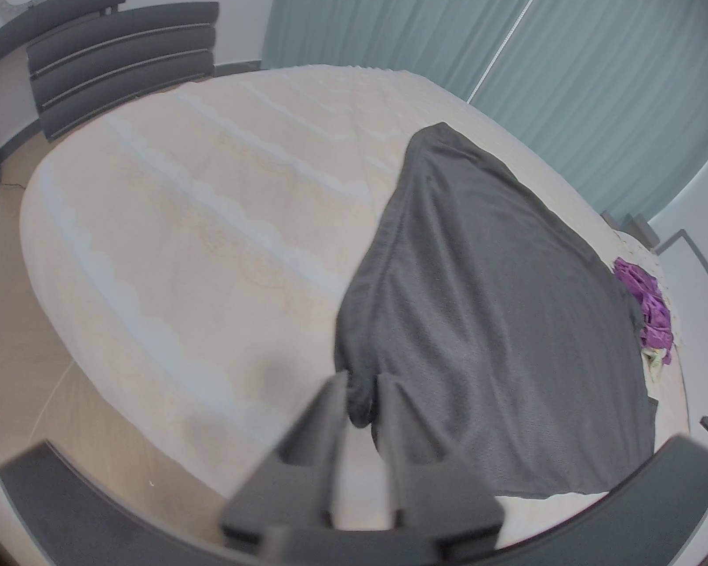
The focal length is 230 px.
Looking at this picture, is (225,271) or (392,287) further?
(392,287)

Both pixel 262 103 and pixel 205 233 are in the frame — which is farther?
pixel 262 103

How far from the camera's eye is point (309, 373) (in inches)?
3.79

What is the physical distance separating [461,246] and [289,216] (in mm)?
128

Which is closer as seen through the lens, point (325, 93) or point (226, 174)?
point (226, 174)

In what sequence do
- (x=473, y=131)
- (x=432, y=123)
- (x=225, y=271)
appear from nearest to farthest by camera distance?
(x=225, y=271)
(x=432, y=123)
(x=473, y=131)

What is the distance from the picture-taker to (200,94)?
16.5 centimetres

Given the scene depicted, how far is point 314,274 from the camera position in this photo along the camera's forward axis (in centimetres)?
12.1

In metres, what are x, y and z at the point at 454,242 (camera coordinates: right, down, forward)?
(0.078, -0.031, 0.165)

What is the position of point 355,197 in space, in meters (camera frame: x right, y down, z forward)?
(0.001, -0.064, 0.163)

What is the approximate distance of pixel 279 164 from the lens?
15.7 cm

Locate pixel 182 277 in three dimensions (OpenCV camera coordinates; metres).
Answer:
(-0.083, -0.001, 0.095)

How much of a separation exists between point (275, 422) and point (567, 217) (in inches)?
26.60

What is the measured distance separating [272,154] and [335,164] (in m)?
0.054

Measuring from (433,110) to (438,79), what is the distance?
1105 millimetres

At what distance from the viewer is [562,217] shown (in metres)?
0.379

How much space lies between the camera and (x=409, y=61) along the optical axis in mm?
1017

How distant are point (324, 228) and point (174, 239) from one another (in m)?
0.087

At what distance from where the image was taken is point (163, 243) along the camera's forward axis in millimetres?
98

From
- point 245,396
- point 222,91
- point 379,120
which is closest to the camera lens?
point 245,396

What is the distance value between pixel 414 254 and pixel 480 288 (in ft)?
0.199

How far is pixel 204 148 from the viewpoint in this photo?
0.138m

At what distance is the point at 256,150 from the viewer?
0.514ft
